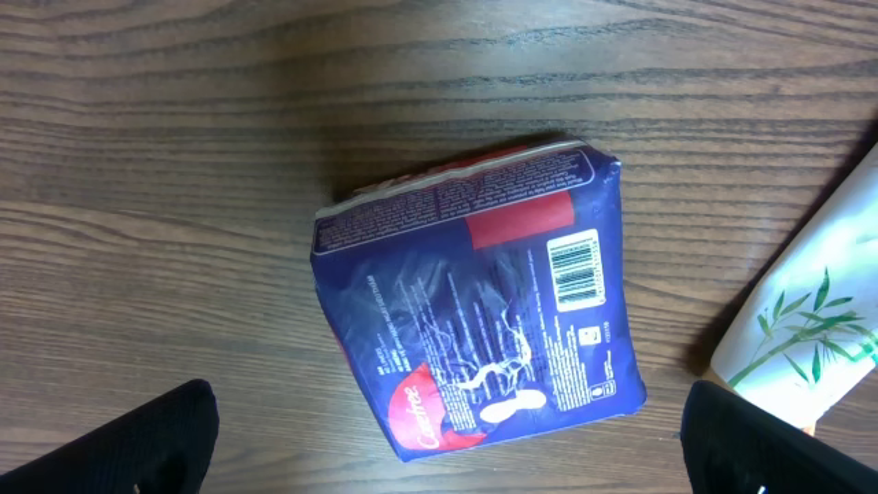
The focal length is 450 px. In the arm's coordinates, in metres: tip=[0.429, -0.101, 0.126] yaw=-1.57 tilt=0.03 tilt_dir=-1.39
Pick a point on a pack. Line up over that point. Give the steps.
Pack: at (468, 254)
Going straight down, the gripper lands at: (432, 252)
Gap right in the picture ≈ 0.013 m
Gap up in the picture ≈ -0.001 m
Picture right, in the arm's axes = (cos(yaw), sin(yaw)) = (cos(-1.57), sin(-1.57)) = (0.001, -1.000)
Picture up, in the arm's axes = (-sin(yaw), cos(yaw)) = (1.000, 0.001)
Move = gap right × picture right + gap up × picture up = 0.013 × (0.001, -1.000) + (-0.001) × (1.000, 0.001) = (-0.001, -0.013) m
New position = tip + move = (0.429, -0.101) + (-0.001, -0.013) = (0.428, -0.114) m
Length of the move = √((-0.001)² + (-0.013)²) = 0.013 m
Lined up before moving (within 0.02 m)? 0.013 < 0.02, so yes
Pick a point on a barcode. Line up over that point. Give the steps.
Barcode: at (574, 249)
Going straight down, the gripper lands at: (432, 252)
Gap right in the picture ≈ 0.052 m
Gap up in the picture ≈ 0.002 m
Picture right, in the arm's axes = (cos(yaw), sin(yaw)) = (cos(-1.57), sin(-1.57)) = (0.001, -1.000)
Picture up, in the arm's axes = (-sin(yaw), cos(yaw)) = (1.000, 0.001)
Move = gap right × picture right + gap up × picture up = 0.052 × (0.001, -1.000) + 0.002 × (1.000, 0.001) = (0.002, -0.052) m
New position = tip + move = (0.429, -0.101) + (0.002, -0.052) = (0.431, -0.153) m
Length of the move = √(0.002² + (-0.052)²) = 0.052 m
Lined up before moving (within 0.02 m)? 0.052 ≥ 0.02, so no
